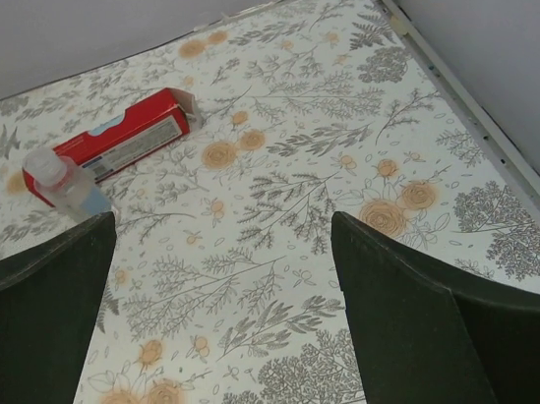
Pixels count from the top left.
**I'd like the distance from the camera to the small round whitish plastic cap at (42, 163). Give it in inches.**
Maybe 13.0in.

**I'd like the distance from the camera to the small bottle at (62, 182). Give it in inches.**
Maybe 13.4in.

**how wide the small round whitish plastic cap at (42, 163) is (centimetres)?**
Around 3.4cm across.

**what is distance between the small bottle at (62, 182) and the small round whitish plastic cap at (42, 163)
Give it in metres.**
My estimate is 0.023m.

